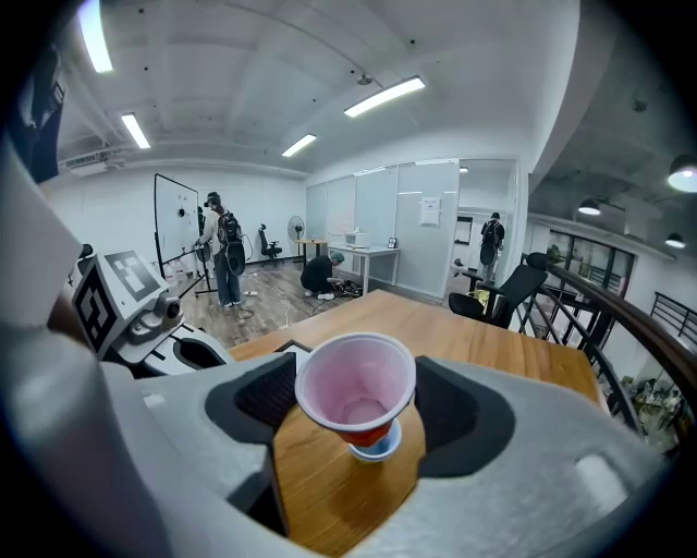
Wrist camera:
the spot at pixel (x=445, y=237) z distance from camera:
2.5 metres
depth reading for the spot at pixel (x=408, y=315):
0.6 metres
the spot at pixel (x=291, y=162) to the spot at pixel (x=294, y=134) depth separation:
1.1 metres
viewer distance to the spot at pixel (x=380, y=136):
2.9 metres
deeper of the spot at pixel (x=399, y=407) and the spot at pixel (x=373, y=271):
the spot at pixel (x=373, y=271)
